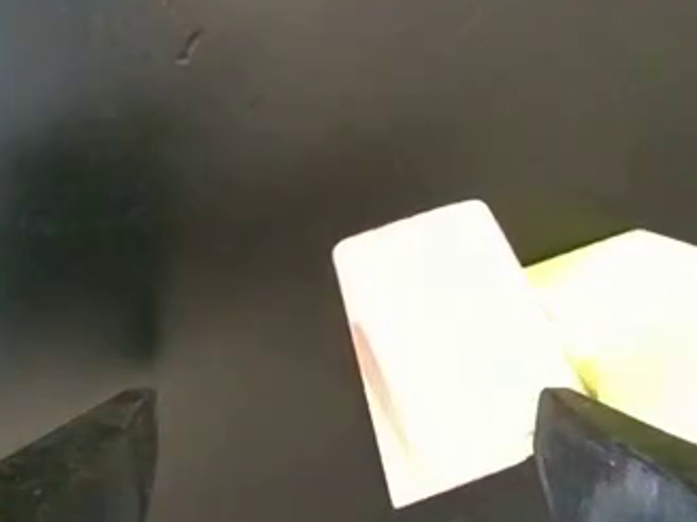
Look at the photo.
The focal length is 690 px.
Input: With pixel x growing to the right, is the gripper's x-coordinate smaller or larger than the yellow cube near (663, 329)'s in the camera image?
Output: Smaller
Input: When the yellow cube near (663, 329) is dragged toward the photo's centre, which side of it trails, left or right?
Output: Right
